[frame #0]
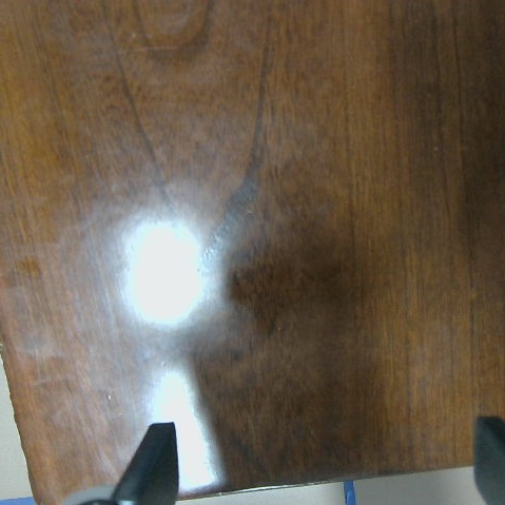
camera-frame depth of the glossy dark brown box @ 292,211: 216 mm
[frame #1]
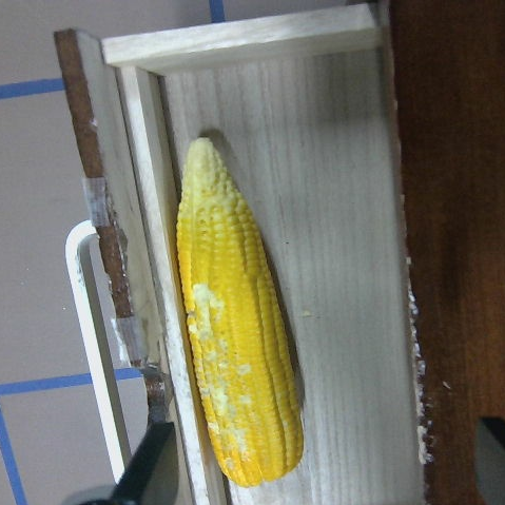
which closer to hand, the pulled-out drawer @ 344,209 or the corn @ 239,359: The corn
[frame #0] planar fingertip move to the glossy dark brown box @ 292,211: Left by 9 mm, up by 70 mm
